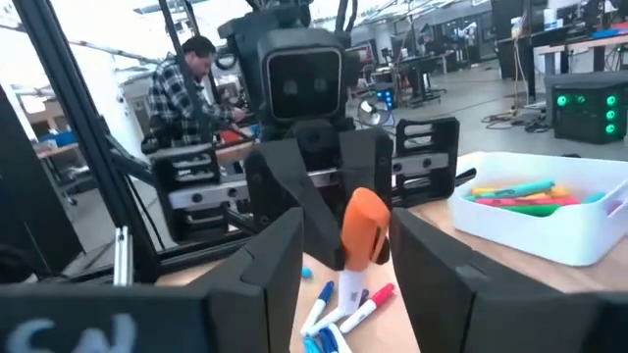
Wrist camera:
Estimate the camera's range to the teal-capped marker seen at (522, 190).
about 17.8 inches

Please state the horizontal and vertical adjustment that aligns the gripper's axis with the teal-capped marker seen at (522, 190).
right: 11.3 inches, then down: 4.8 inches

